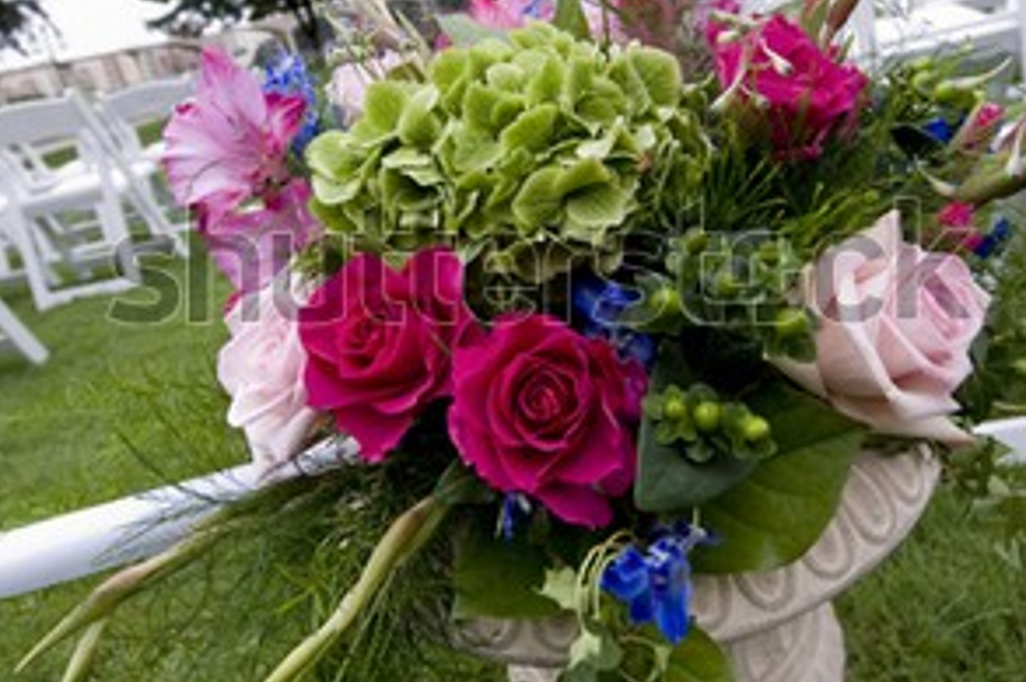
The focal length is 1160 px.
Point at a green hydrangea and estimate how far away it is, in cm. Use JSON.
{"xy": [516, 152], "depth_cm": 49.6}
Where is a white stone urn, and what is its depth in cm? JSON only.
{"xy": [768, 624], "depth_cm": 55.2}
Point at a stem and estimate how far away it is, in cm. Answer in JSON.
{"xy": [337, 620], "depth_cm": 46.6}
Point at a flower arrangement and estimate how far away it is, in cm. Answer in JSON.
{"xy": [600, 285], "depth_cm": 52.6}
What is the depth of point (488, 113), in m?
0.509
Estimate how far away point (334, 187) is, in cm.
52.1
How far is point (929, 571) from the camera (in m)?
1.210
